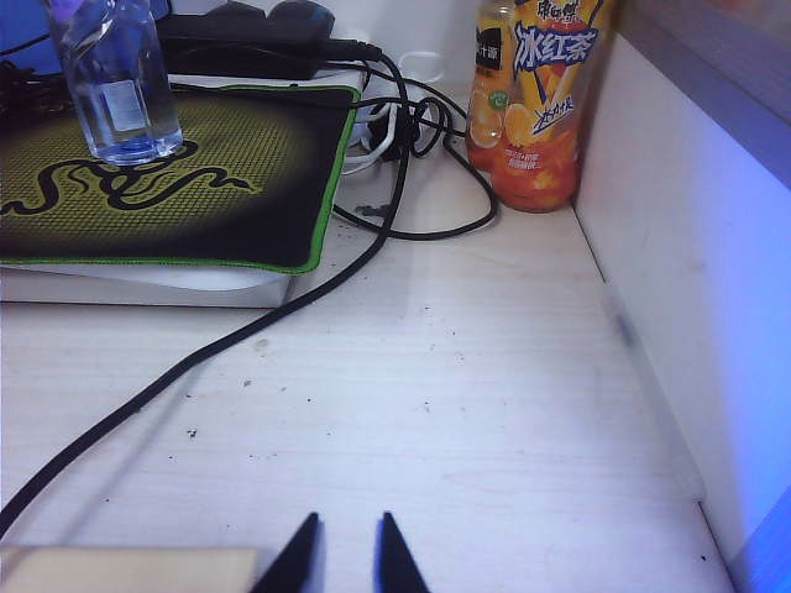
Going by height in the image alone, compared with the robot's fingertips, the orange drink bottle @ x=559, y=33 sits higher.
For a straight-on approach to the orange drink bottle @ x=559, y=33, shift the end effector 10.2 cm to the right and 3.5 cm up.
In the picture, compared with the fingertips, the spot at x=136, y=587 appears lower.
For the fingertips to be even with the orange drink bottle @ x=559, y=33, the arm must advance 33.5 cm.
